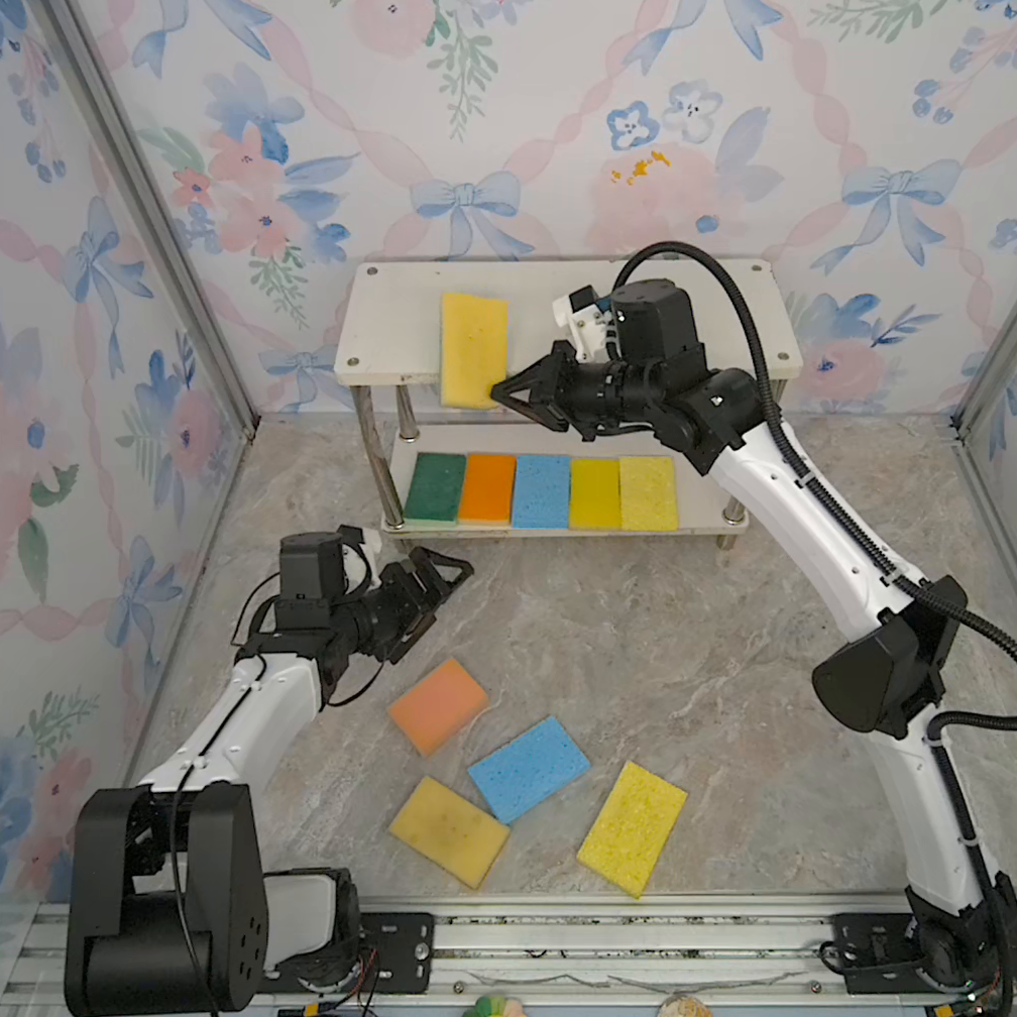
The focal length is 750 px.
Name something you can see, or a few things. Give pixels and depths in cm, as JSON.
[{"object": "peach pink sponge", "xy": [436, 708], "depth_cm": 90.9}, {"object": "green scrub sponge", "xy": [438, 479], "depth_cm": 104.1}, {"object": "yellow sponge", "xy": [647, 481], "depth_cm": 104.7}, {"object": "yellow sponge", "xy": [594, 484], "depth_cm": 104.0}, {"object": "yellow sponge", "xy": [628, 840], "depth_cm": 81.4}, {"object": "yellow orange sponge", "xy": [455, 834], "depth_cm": 81.3}]
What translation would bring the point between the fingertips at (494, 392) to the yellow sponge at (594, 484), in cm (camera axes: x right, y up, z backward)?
11.4, -9.1, -25.8
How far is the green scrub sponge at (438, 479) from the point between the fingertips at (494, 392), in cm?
29.1
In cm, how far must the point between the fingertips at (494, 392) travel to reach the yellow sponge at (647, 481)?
33.6
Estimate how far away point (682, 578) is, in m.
1.041
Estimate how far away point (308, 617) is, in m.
0.692
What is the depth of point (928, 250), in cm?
103.8
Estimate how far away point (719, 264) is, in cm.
64.2
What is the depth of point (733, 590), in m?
1.029
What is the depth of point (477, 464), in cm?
106.4
